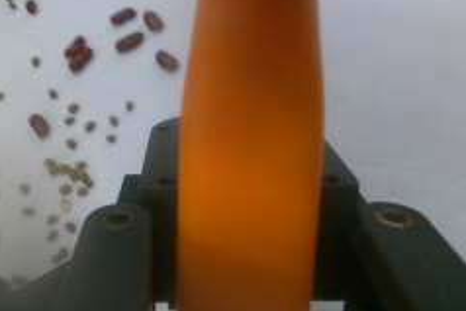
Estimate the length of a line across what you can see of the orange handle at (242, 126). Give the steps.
Actual size ≈ 2.4 cm
Endpoints: (183, 125), (322, 128)
Size in the image = √((322 − 183)² + (128 − 125)²) = 139 px
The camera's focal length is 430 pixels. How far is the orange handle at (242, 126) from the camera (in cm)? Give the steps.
Depth = focal length × actual size ÷ size in the image = 430 × 2.4 ÷ 139 = 7.4 cm
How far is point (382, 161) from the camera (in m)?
0.192
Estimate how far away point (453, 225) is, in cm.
17.4
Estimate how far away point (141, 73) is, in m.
0.239
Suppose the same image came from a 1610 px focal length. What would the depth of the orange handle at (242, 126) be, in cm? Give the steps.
Depth = focal length × actual size ÷ size in the image = 1610 × 2.4 ÷ 139 = 27.8 cm
